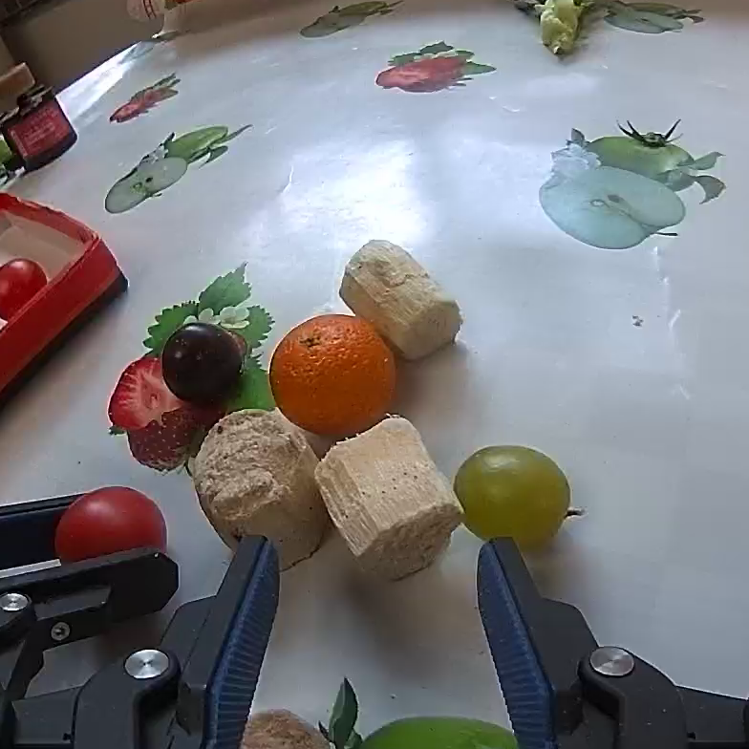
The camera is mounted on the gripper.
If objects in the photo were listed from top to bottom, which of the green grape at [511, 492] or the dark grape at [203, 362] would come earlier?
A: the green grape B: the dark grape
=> B: the dark grape
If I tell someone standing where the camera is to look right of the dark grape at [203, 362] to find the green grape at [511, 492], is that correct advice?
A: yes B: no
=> A: yes
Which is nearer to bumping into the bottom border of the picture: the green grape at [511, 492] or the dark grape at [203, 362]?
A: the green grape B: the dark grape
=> A: the green grape
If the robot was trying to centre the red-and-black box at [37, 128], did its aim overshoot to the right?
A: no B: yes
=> B: yes
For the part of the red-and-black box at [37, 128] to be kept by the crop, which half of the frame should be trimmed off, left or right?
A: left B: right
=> B: right
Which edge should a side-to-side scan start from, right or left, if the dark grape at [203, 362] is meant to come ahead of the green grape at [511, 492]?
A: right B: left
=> B: left
